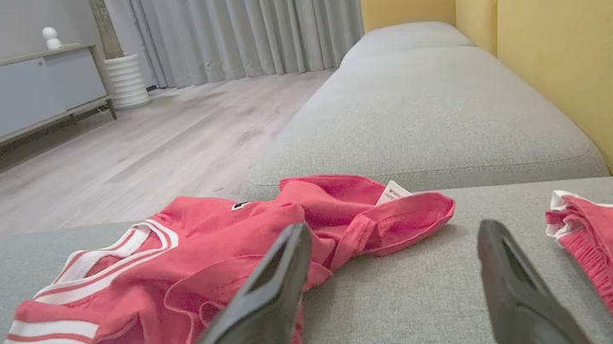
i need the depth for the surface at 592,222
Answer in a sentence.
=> I'd estimate 21.1 centimeters.
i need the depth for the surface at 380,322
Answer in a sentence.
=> I'd estimate 24.8 centimeters.
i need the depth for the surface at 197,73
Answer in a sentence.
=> I'd estimate 398.4 centimeters.
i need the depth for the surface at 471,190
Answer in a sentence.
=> I'd estimate 40.6 centimeters.
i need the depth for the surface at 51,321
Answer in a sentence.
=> I'd estimate 29.8 centimeters.
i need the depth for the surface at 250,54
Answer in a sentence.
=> I'd estimate 381.9 centimeters.
